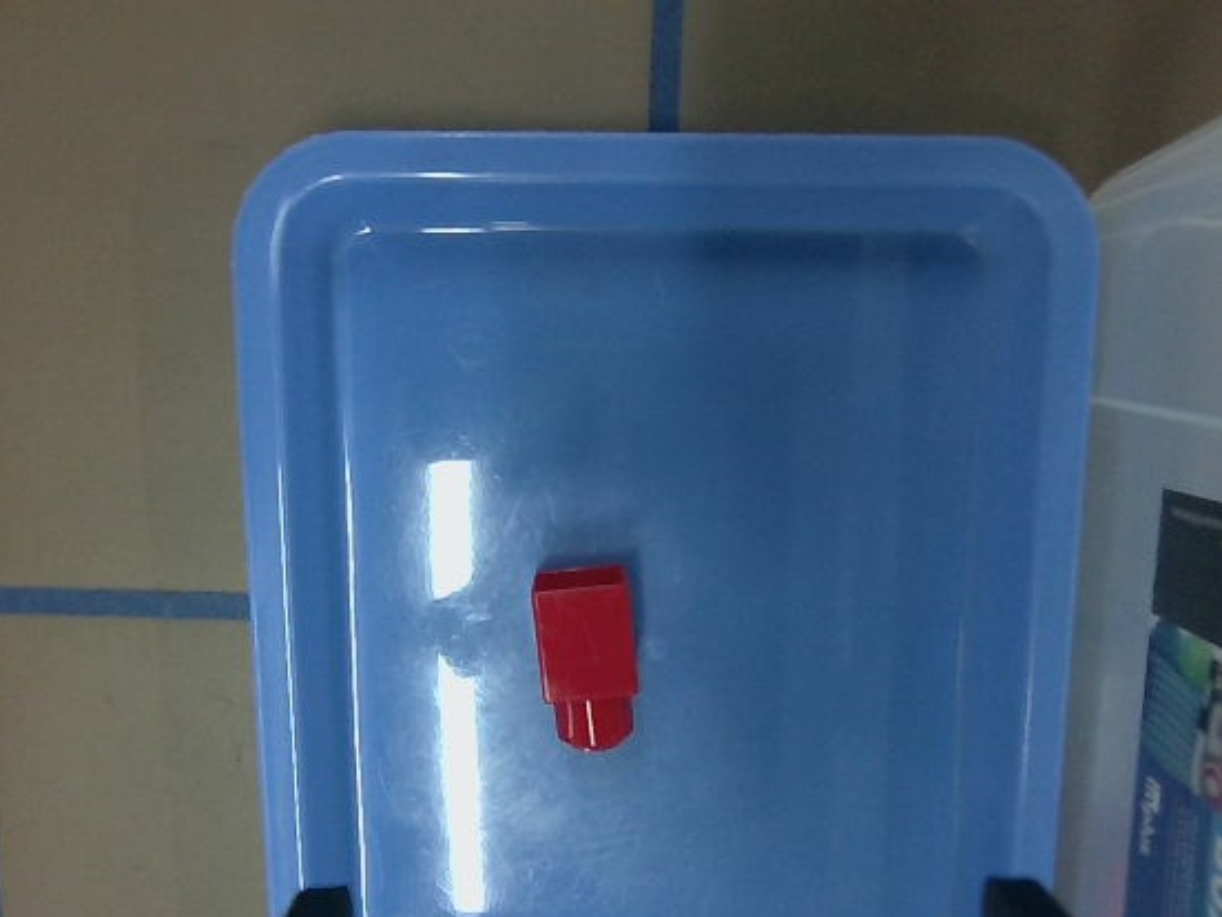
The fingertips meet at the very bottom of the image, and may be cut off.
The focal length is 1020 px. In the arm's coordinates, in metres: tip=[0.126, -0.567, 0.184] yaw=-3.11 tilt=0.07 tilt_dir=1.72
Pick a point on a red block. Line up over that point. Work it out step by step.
Red block: pixel (585, 656)
Where the gripper would land: (618, 636)
Error right in the image ≈ -0.010 m
Error up in the image ≈ -0.007 m
Image right, in the arm's axes = (cos(yaw), sin(yaw)) = (cos(-3.11), sin(-3.11)) = (-1.000, -0.032)
Image up, in the arm's axes = (-sin(yaw), cos(yaw)) = (0.032, -1.000)
Move = error right × image right + error up × image up = -0.010 × (-1.000, -0.032) + (-0.007) × (0.032, -1.000) = (0.010, 0.007) m
Target = tip + move = (0.126, -0.567) + (0.010, 0.007) = (0.136, -0.560) m
Distance to move = √(0.010² + 0.007²) = 0.012 m
Lined up before the move (within 0.02 m)? 0.012 < 0.02, so yes
